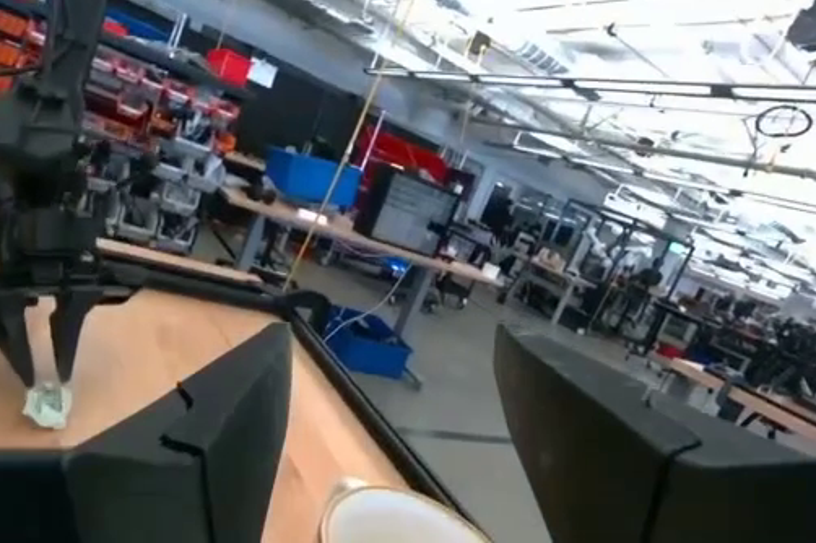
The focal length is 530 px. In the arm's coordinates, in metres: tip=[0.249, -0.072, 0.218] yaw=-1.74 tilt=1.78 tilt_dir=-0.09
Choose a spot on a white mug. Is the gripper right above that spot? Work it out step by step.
White mug: at (373, 512)
Spot straight below the gripper: below the picture
Offset right in the picture ≈ 0.045 m
Offset up in the picture ≈ 0.118 m
Picture right, in the arm's axes = (cos(yaw), sin(yaw)) = (cos(-1.74), sin(-1.74)) = (-0.168, -0.986)
Picture up, in the arm's axes = (-sin(yaw), cos(yaw)) = (0.986, -0.168)
Move = offset right × picture right + offset up × picture up = 0.045 × (-0.168, -0.986) + 0.118 × (0.986, -0.168) = (0.109, -0.064) m
Target = tip + move = (0.249, -0.072) + (0.109, -0.064) = (0.358, -0.136) m
Length of the move = √(0.109² + (-0.064)²) = 0.126 m
Lined up (within 0.02 m)? 0.126 ≥ 0.02, so no
